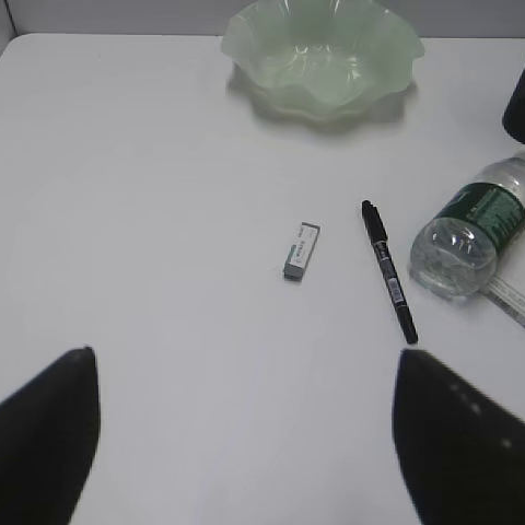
Which horizontal direction should the black pen at (374, 224) be moved so that it is in the centre of the image, not off to one side?
left
Tell me: left or right, which way does the eraser at (305, 240) have to move in this photo to be in line with the gripper?
left
